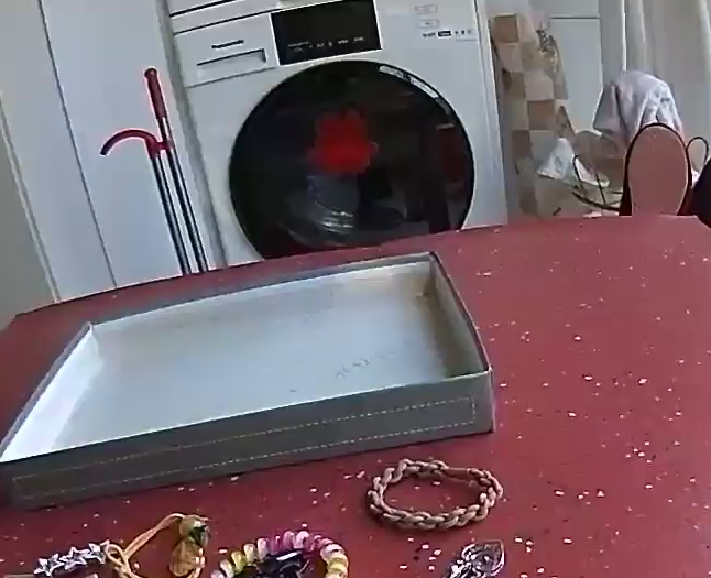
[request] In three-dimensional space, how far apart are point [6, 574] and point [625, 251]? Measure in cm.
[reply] 55 cm
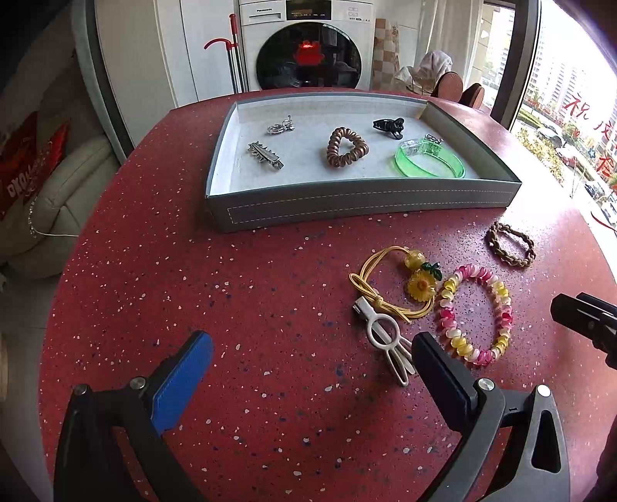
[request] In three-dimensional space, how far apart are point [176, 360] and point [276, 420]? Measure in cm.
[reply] 6 cm
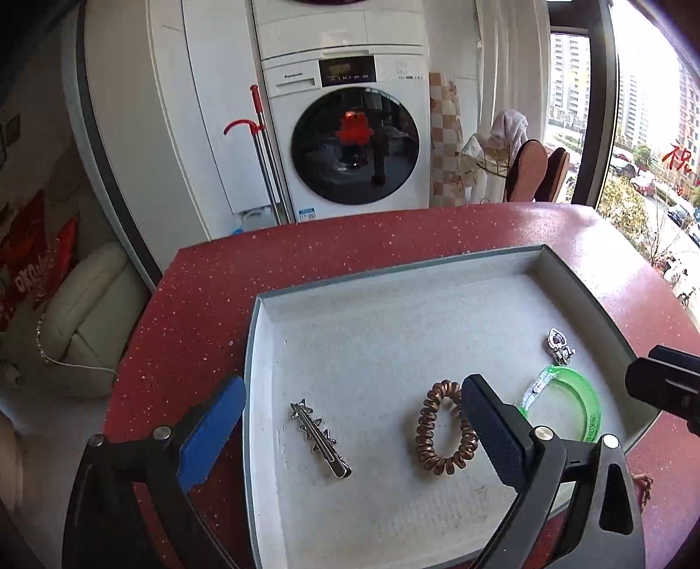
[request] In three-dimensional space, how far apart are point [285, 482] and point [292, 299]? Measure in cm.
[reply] 14 cm
